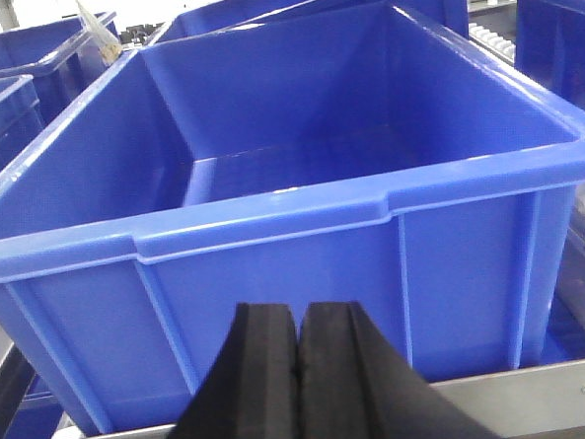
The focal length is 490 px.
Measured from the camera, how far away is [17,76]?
61.8 centimetres

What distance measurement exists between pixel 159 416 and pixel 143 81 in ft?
1.408

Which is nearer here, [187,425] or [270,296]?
[187,425]

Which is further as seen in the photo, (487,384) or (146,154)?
(146,154)

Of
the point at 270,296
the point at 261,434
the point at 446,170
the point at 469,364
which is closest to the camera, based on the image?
the point at 261,434

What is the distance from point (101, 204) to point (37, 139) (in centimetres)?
8.2

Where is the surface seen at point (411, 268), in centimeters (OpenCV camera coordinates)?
(6.6, 2.7, 27.3)

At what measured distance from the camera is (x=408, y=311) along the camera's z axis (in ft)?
0.956

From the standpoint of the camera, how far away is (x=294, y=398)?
8.2cm

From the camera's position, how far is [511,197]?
0.819ft

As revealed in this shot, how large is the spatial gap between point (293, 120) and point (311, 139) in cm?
3.8

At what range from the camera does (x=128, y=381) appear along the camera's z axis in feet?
1.023

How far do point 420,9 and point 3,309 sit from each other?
60.7 centimetres

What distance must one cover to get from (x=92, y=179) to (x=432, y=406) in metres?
0.413

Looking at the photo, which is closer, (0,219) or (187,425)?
(187,425)

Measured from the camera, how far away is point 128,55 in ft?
1.973

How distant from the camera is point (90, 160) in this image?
436 mm

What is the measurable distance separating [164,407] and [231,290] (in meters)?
0.113

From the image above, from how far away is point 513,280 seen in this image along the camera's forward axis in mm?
286

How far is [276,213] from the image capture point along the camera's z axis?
23.7cm

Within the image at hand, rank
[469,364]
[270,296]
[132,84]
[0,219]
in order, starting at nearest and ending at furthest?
[270,296]
[0,219]
[469,364]
[132,84]

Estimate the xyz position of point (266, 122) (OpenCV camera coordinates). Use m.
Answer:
(-0.036, -0.137, 0.689)

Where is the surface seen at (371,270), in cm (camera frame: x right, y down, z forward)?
(4.4, 2.8, 27.2)
